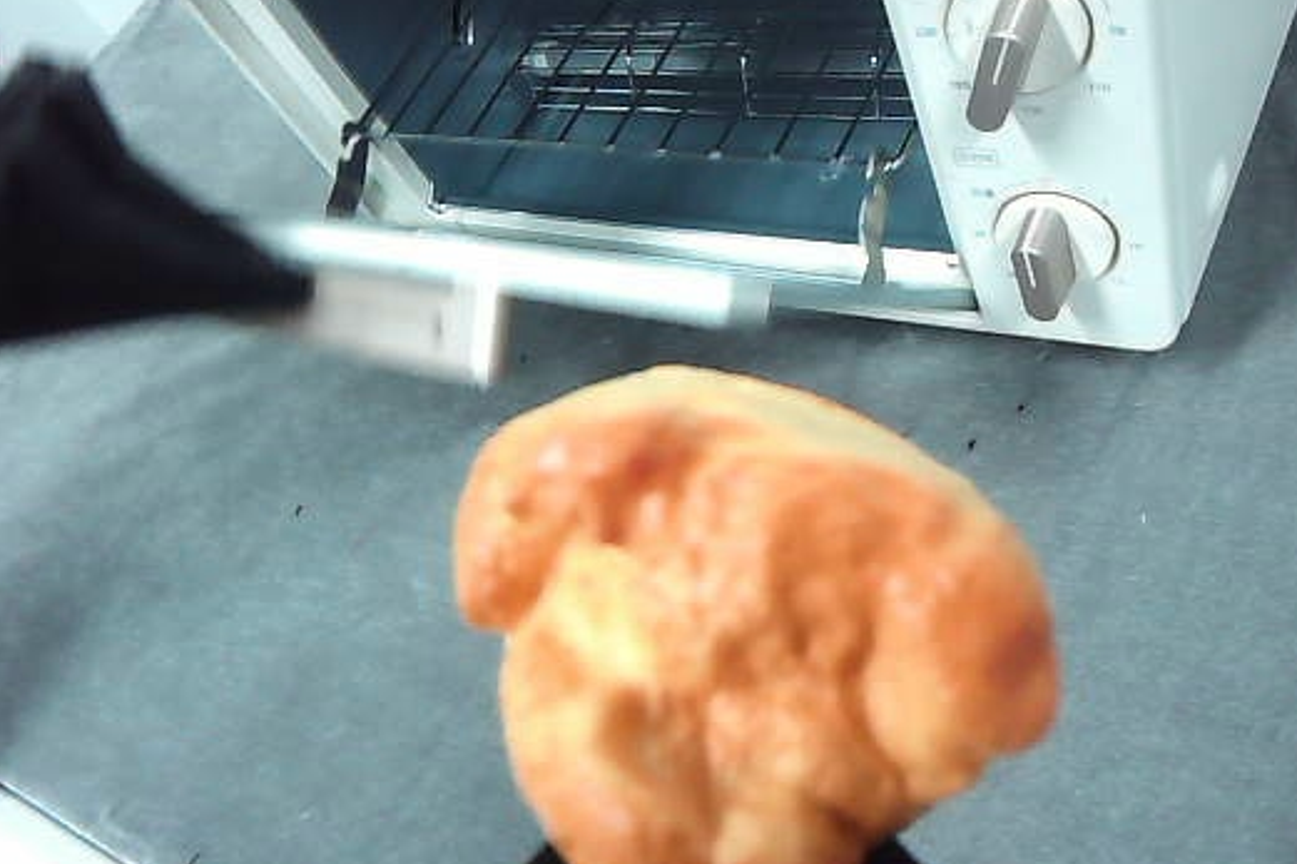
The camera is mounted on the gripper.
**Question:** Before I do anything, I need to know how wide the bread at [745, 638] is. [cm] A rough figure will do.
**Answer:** About 4 centimeters, judging by the image.

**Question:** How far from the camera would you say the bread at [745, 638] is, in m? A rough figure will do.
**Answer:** The camera is 0.08 meters from the bread at [745, 638].

